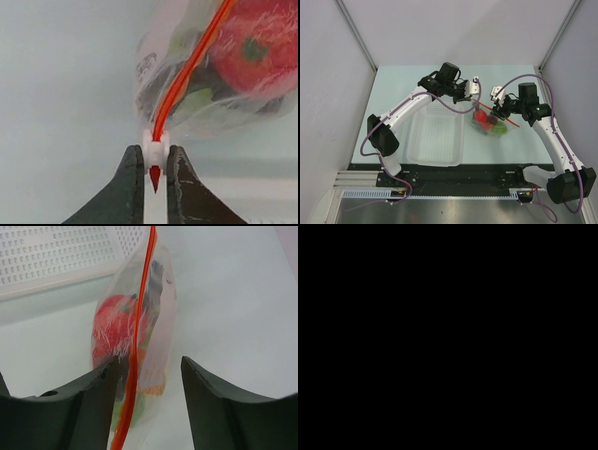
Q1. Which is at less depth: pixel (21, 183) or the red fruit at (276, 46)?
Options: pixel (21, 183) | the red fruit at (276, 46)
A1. the red fruit at (276, 46)

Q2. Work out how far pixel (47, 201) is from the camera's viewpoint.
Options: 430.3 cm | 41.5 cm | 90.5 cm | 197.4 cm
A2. 41.5 cm

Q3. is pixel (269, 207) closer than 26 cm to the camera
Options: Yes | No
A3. No

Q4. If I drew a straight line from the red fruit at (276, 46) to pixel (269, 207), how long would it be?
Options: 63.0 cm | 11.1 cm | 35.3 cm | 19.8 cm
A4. 19.8 cm

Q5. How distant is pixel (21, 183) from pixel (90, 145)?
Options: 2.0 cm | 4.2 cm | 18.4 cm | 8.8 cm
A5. 8.8 cm

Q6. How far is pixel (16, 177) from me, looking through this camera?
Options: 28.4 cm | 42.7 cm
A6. 42.7 cm

